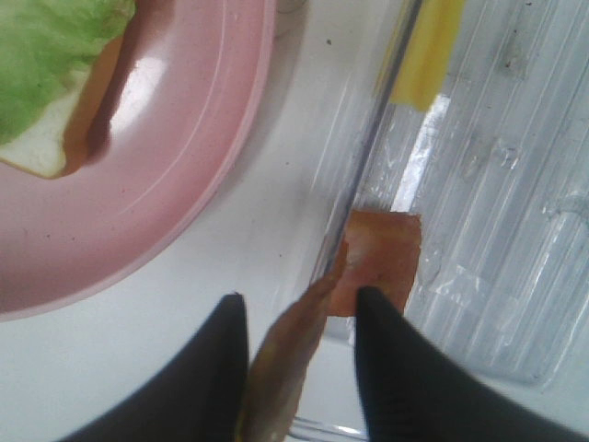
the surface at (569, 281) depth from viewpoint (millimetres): 194
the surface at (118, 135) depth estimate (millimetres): 165
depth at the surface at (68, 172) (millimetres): 151
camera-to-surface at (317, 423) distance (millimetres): 205
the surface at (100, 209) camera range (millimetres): 169
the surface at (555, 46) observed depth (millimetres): 170
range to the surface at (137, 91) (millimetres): 162
